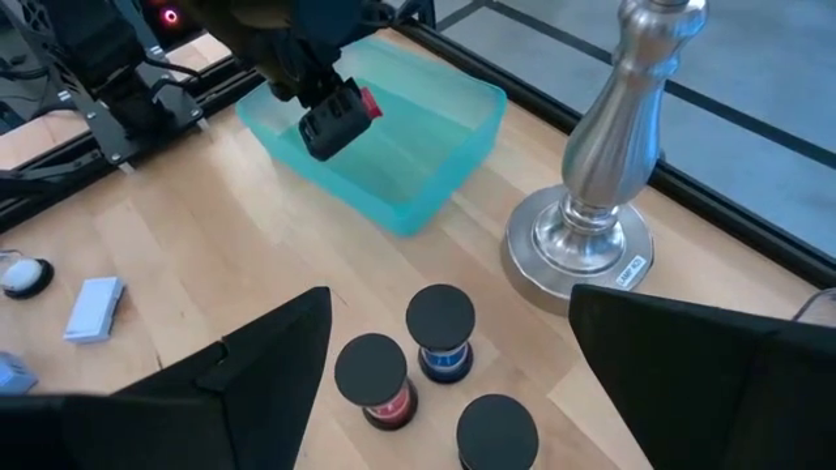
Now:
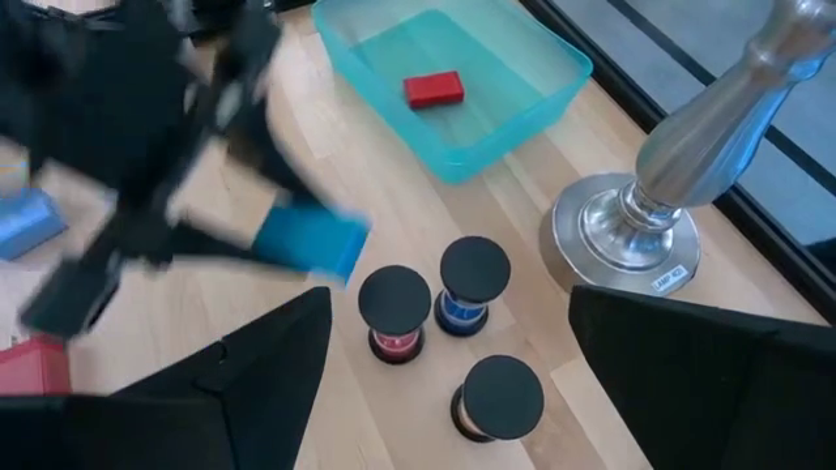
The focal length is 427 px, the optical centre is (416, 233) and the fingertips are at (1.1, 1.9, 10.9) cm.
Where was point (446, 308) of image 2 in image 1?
[429, 360]
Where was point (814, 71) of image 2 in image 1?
[675, 66]
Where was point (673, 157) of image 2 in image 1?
[591, 163]
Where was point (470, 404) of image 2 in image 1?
[467, 453]
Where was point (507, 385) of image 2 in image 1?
[498, 424]
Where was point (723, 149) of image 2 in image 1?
[629, 146]
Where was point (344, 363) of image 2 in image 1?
[344, 443]
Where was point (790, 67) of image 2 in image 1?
[653, 70]
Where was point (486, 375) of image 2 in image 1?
[476, 419]
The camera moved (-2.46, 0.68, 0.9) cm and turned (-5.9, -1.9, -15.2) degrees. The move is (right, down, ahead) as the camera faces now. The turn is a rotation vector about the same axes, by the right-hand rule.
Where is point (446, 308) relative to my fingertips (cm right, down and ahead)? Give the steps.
In image 1: (429, 360)
Lens distortion: small
Corrected for the turn = (429, 360) rotated by (5.9, 1.9, 15.2) degrees = (415, 315)
Parallax in x = 415 - 446 = -31 px
Pixels from centre = 415 - 416 = -1 px
Depth = (focal length × move right - pixels from centre × move ahead) / parallax = (427 × (-2.46) - (-1) × 0.9) / (-31) = (-1050.42 - (-0.9)) / (-31) = -1049.52 / (-31) = 33.9 cm
Right of the camera = (x - centre x) × depth / focal length = (446 - 416) × 33.9 / 427 = 2.4 cm
Down from the camera = (y - centre y) × depth / focal length = (308 - 233) × 33.9 / 427 = 6.0 cm
Offset = (right, down, depth) - fingertips = (2.4, 6.0, 33.9) - (1.1, 1.9, 10.9) = (1.3, 4.1, 23.0) cm
Is that point where the fingertips would close? no
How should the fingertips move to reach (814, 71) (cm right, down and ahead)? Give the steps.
In image 1: (675, 66)
Lens distortion: small
Corrected for the turn = (675, 66) rotated by (5.9, 1.9, 15.2) degrees = (749, 91)
Parallax in x = 749 - 814 = -65 px
Pixels from centre = 749 - 416 = 333 px
Depth = (focal length × move right - pixels from centre × move ahead) / parallax = (427 × (-2.46) - 333 × 0.9) / (-65) = (-1050.42 - 299.7) / (-65) = -1350.12 / (-65) = 20.8 cm
Right of the camera ≈ 19.6 cm
Down from the camera ≈ -8.0 cm
Offset = (right, down, depth) - fingertips = (19.6, -8.0, 20.8) - (1.1, 1.9, 10.9) = (18.5, -9.9, 9.9) cm
Is that point where the fingertips would close? no
